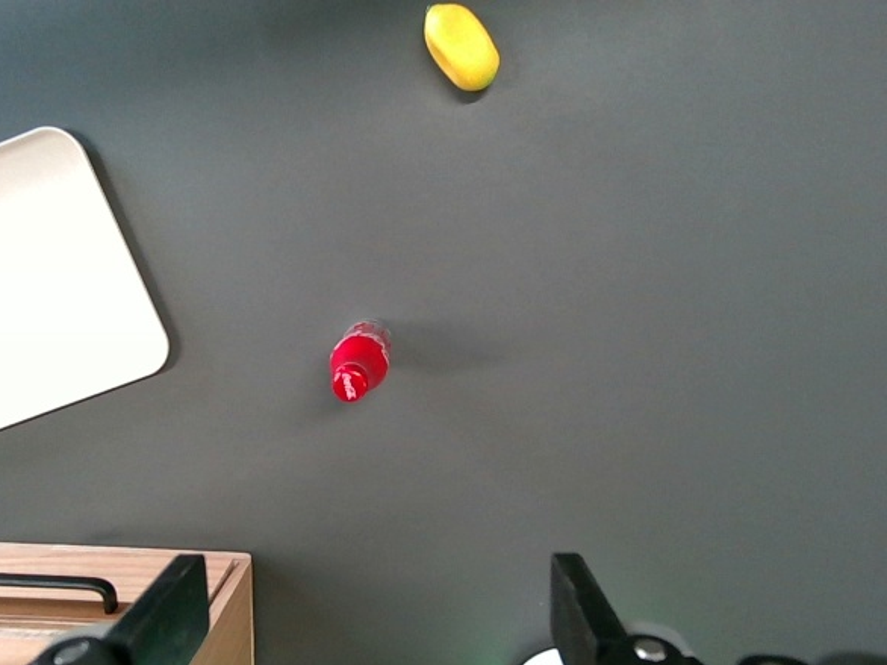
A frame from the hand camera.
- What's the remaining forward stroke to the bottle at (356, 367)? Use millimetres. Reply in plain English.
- Along the gripper's pointing direction, the bottle at (356, 367) lies ahead of the fingertips by 313 millimetres.
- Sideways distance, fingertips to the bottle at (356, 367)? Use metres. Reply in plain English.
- The side offset from the fingertips to the bottle at (356, 367) works out to 0.034 metres left.
